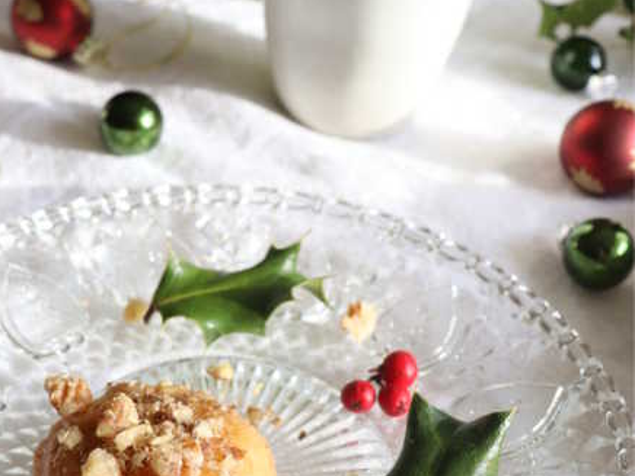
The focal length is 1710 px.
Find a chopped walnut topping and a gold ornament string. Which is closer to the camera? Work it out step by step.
Chopped walnut topping: at (156, 440), depth ≈ 45.4 cm
Gold ornament string: at (107, 45), depth ≈ 66.7 cm
Compare the depths: 45.4 < 66.7
Closer: chopped walnut topping
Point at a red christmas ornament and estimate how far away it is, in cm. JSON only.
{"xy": [51, 18], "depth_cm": 63.9}
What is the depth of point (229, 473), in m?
0.46
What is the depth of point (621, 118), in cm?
58.7
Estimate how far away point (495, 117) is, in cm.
64.7
